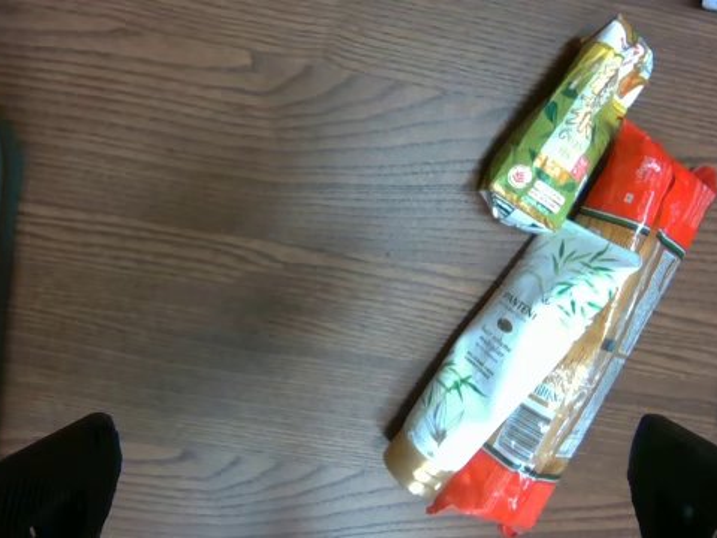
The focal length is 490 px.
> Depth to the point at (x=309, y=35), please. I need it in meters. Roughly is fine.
0.32 m
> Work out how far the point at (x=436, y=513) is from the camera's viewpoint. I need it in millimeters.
347 mm
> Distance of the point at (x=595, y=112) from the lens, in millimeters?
298 mm
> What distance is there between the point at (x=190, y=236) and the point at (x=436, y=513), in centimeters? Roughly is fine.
26 cm
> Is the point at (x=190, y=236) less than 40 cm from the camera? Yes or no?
Yes
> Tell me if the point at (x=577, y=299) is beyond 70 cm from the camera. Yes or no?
No
